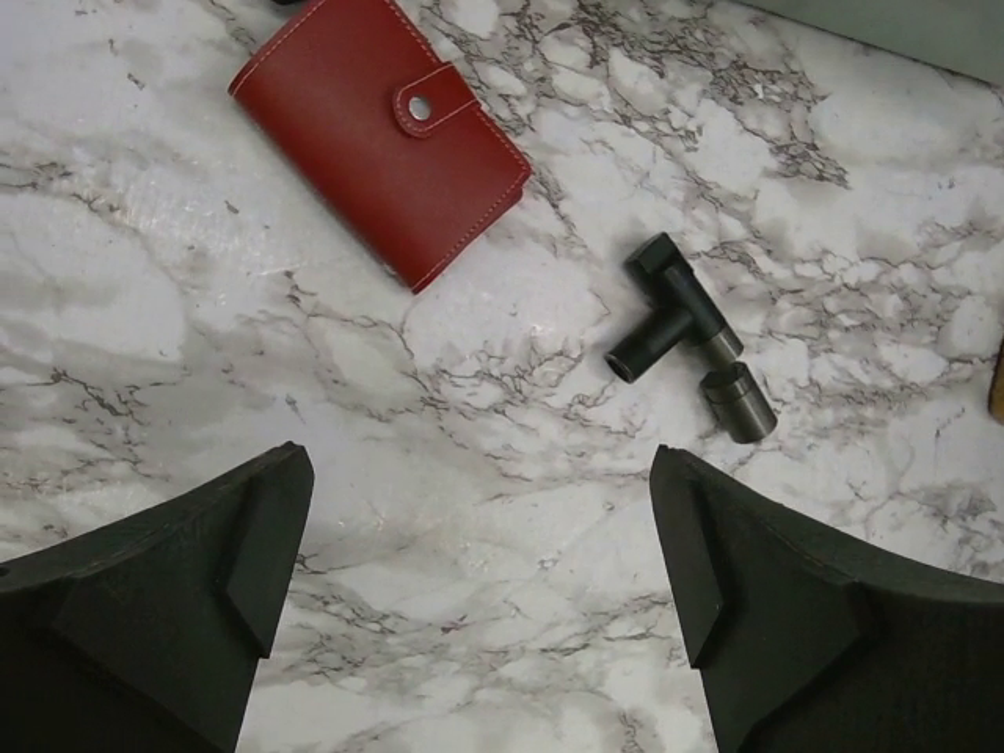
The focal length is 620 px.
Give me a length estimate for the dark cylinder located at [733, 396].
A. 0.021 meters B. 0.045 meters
B
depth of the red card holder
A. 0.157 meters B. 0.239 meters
B
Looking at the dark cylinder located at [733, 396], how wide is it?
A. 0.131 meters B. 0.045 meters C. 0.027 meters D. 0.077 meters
C
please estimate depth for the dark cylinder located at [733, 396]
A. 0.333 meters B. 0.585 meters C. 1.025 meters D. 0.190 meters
A
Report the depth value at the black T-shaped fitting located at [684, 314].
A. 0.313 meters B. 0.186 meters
A
